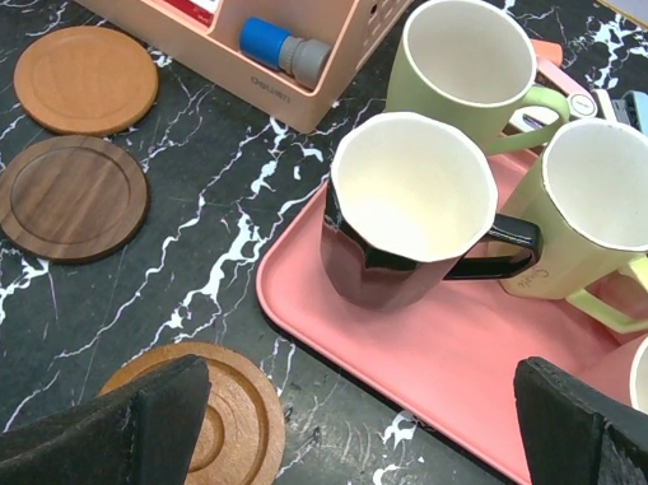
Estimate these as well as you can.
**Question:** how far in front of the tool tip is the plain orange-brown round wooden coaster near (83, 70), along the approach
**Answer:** approx. 285 mm

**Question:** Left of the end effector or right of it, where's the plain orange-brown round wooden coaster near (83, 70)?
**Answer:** left

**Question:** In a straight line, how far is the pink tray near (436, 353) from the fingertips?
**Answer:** approx. 216 mm

